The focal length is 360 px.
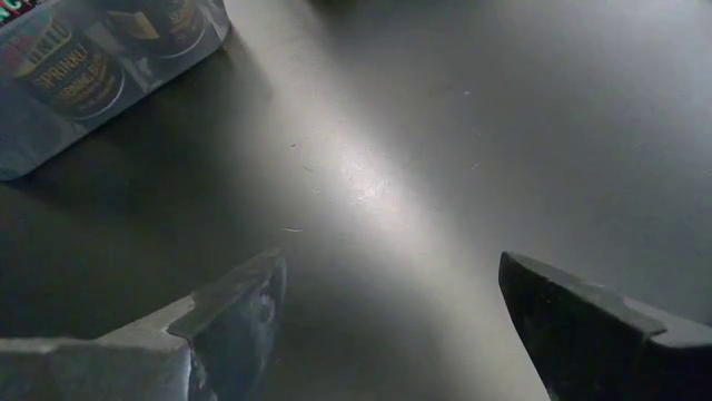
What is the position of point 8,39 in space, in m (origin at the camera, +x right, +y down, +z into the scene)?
(-0.146, -0.067, 0.148)

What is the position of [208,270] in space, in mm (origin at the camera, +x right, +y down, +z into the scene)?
(-86, 39, 203)

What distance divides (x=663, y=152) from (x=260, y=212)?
0.25 m

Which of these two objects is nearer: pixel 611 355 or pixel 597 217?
pixel 611 355

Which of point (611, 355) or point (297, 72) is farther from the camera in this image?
point (297, 72)

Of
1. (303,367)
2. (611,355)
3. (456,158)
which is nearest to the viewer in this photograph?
(611,355)

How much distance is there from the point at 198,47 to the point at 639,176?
0.28 m

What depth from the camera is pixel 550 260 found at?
0.20 metres

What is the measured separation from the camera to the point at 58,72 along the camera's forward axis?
0.571ft

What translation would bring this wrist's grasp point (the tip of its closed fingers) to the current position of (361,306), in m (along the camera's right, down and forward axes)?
(-0.010, 0.039, 0.088)

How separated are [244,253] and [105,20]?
0.13 meters

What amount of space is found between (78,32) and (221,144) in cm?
8.5

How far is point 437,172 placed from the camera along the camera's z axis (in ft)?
0.71

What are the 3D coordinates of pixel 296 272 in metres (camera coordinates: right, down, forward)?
(-0.036, 0.040, 0.202)

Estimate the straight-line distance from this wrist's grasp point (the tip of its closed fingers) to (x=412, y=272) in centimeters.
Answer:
9.7

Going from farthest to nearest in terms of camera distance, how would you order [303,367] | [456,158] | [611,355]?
[456,158] > [303,367] > [611,355]

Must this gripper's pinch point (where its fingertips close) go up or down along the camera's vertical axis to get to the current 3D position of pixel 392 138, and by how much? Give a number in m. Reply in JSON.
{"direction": "up", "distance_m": 0.058}

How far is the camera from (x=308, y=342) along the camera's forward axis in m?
0.19

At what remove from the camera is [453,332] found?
0.19 metres

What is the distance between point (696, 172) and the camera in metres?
0.22

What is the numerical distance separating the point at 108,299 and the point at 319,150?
0.479 ft

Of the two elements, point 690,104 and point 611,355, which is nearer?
point 611,355

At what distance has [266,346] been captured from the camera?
9.0 cm

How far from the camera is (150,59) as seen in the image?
0.675 ft

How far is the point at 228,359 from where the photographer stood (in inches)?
2.74

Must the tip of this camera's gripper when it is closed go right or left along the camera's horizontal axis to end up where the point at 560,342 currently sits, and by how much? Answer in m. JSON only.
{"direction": "right", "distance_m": 0.033}

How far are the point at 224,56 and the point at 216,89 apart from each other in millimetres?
25
